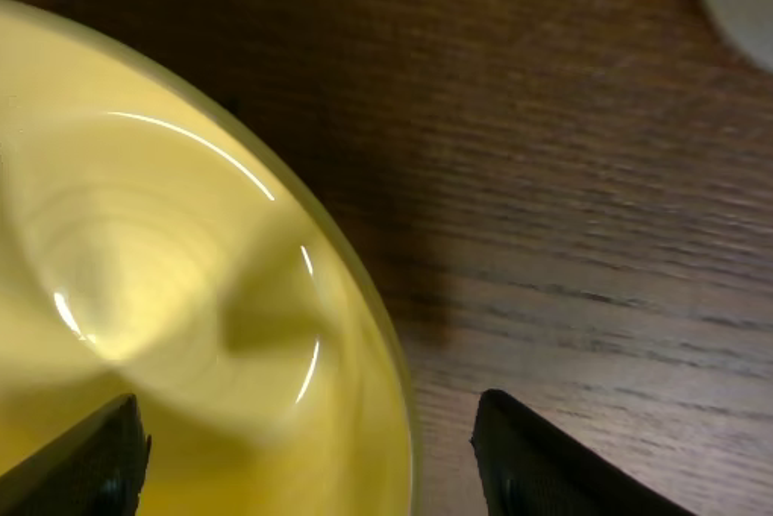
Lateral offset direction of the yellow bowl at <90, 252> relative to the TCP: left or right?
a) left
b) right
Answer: a
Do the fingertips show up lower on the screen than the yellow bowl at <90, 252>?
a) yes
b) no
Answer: a
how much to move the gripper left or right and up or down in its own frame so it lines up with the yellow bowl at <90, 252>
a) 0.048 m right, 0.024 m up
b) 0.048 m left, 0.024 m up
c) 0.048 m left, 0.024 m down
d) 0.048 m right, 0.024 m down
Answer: b
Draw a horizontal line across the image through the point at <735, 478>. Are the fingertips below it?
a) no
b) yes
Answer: a
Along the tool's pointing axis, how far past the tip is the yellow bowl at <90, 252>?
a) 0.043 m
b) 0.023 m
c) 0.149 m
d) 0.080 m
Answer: b
